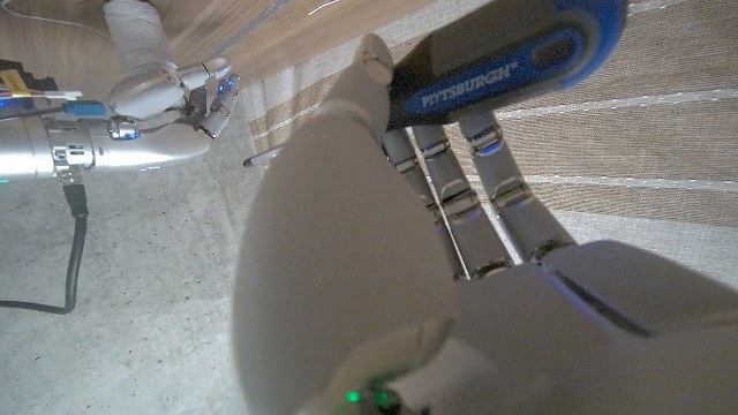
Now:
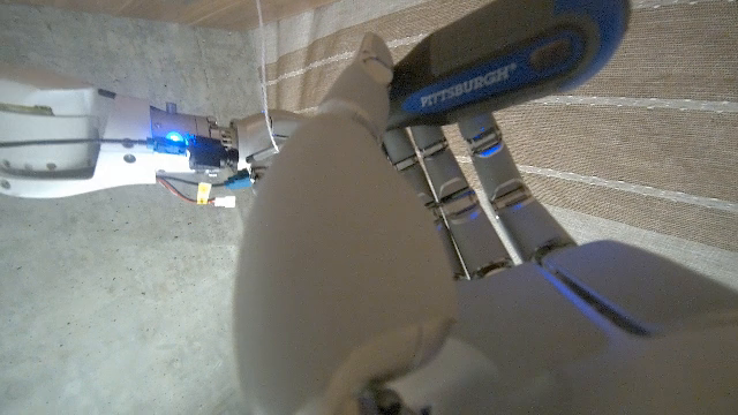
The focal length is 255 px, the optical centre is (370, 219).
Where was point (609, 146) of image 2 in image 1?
[587, 146]
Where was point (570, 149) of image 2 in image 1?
[552, 153]
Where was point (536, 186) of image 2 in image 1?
hidden
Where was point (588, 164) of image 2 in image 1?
[572, 164]
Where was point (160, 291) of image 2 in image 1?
[177, 355]
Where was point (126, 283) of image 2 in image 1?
[142, 353]
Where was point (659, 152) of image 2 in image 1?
[634, 144]
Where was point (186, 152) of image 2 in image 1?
moved
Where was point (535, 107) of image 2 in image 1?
[512, 121]
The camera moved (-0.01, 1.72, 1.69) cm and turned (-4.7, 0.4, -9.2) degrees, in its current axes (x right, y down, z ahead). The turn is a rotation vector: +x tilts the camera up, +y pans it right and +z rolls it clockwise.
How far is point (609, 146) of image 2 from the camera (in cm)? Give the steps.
In image 1: (587, 146)
Lens distortion: small
Without the rotation = (587, 146) rotated by (4.7, -0.4, 9.2) degrees = (599, 160)
Parallax in y = 160 - 146 = 14 px
Pixels from centre = 160 - 219 = -59 px
Depth = (focal length * move down - pixels from centre * move ahead) / parallax = (255 * 1.72 - (-59) * 1.69) / 14 = (438.6 - (-99.71)) / 14 = 538.31 / 14 = 38.5 cm
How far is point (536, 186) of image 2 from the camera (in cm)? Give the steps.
In image 1: hidden, so can't triangulate
Depth by eye ≈ 45.1 cm
